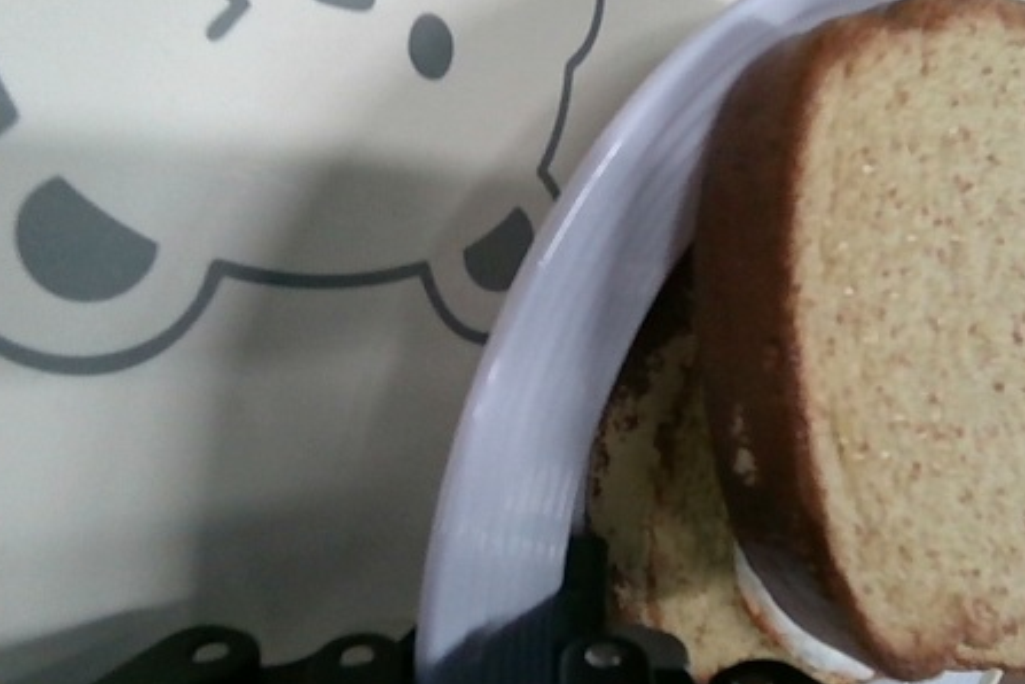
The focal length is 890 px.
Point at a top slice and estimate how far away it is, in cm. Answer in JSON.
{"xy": [936, 315], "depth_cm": 14.0}
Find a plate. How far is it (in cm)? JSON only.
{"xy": [620, 228], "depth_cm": 12.5}
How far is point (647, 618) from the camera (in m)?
0.14
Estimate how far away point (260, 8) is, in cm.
12.9
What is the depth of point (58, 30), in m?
0.11
